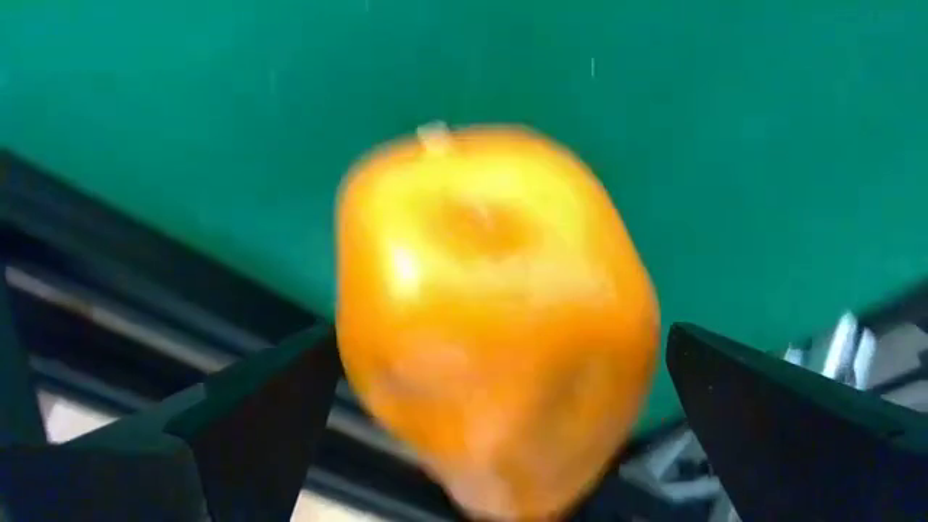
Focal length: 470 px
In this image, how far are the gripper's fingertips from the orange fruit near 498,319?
around 2.8 centimetres
